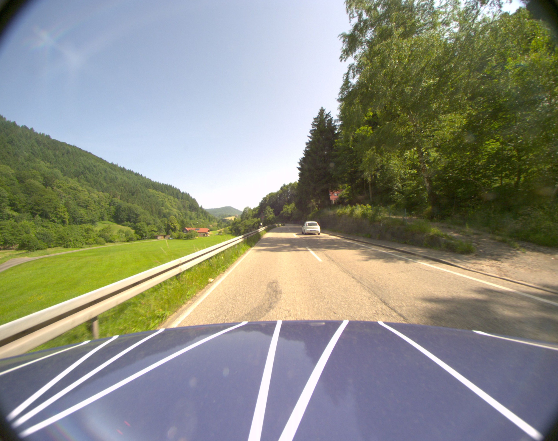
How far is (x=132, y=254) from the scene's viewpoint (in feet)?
213

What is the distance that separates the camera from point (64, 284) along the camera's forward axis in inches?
1330

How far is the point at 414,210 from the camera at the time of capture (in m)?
18.4

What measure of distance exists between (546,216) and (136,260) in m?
70.6

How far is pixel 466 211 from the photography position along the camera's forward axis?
12.8 m

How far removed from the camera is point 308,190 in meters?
37.6

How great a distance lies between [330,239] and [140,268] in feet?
151

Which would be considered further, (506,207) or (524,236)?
(506,207)

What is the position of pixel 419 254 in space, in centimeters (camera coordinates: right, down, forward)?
(586, 133, 825)

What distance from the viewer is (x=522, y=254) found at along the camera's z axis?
662 cm

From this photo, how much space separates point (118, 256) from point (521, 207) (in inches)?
3151

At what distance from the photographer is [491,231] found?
9319mm

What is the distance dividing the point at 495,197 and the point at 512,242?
3877 millimetres

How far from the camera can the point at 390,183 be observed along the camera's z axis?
23.7 m

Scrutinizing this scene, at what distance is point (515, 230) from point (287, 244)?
11.0m

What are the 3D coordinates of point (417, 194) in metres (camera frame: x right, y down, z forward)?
(13.09, -2.72, 18.62)

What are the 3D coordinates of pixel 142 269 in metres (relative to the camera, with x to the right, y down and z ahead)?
(-30.66, 10.34, 43.75)

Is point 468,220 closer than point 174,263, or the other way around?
point 468,220

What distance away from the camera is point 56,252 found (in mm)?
71512

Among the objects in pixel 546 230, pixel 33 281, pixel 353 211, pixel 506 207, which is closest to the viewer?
pixel 546 230

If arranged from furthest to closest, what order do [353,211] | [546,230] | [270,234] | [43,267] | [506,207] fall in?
[43,267] → [270,234] → [353,211] → [506,207] → [546,230]

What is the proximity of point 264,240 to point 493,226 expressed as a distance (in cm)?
1385
